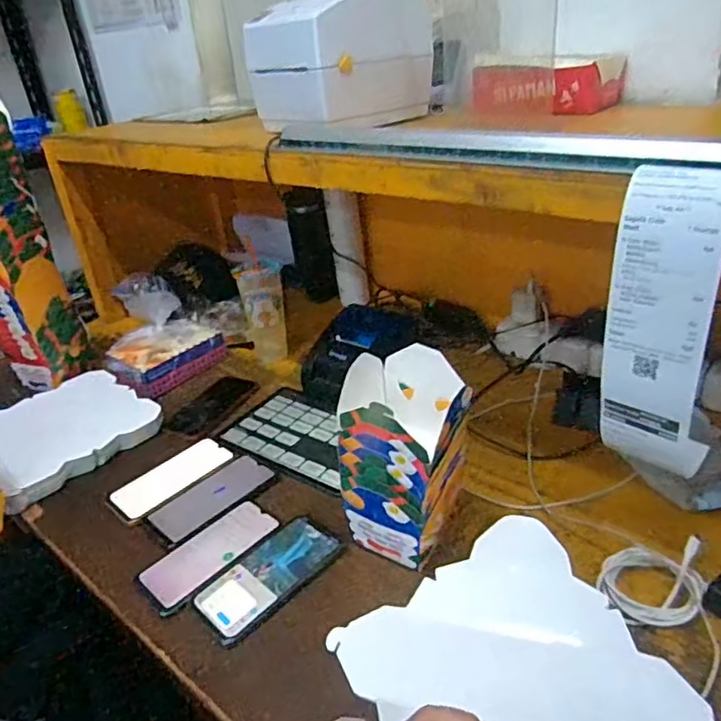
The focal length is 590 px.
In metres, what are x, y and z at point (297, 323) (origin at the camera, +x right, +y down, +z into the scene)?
(-0.143, -0.083, 1.332)

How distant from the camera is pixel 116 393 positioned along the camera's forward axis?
0.989m

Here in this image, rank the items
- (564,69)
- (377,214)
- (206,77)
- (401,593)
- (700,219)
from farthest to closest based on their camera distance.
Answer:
(206,77), (377,214), (564,69), (401,593), (700,219)

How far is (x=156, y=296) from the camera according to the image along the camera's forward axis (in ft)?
3.460

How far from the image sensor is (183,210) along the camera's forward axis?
4.689 feet

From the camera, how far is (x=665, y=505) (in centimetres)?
67.7

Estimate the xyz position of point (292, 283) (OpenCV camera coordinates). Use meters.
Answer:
(-0.154, -0.172, 1.324)

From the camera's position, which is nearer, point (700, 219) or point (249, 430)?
point (700, 219)

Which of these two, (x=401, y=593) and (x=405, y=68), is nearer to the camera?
(x=401, y=593)

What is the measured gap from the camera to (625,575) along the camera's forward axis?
627 millimetres

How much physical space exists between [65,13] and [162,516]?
147.7 cm

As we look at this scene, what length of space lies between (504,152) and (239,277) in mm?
553

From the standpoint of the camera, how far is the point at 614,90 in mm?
783

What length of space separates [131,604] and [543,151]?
24.76 inches

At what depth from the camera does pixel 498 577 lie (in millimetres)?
597

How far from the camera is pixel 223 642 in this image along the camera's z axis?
0.584 m

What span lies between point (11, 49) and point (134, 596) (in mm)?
1825

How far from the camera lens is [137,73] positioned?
1.502 meters

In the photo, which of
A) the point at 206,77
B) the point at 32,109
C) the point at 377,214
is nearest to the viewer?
the point at 377,214

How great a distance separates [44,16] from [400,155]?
1528 millimetres

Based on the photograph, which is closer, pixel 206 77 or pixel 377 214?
pixel 377 214

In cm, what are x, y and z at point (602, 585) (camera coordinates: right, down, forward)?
(24.4, 22.7, 59.6)

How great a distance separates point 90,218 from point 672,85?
3.472 feet
